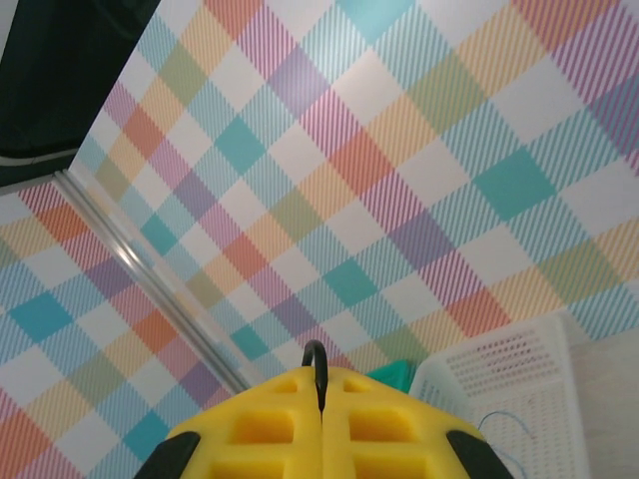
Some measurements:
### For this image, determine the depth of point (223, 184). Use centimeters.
82.3 cm

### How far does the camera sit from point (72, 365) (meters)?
0.814 m

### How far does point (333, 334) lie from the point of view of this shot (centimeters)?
86.4 cm

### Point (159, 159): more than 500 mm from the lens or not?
yes

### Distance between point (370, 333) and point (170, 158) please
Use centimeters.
57.4 cm

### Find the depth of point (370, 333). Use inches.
32.4 in

